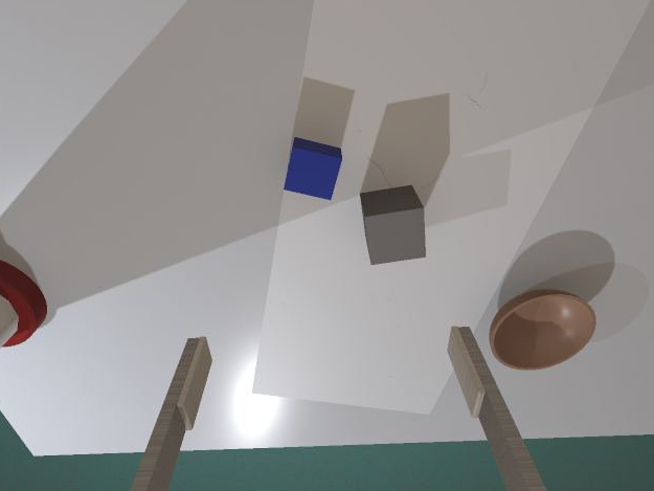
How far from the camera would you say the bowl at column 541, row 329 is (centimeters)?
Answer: 37.1
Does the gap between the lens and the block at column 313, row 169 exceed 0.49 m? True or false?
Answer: false
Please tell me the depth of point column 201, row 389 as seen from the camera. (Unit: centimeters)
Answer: 12.6
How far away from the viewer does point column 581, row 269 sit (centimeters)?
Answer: 34.1
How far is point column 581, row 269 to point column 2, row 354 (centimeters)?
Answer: 55.1
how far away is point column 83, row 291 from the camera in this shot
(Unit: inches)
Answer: 13.6
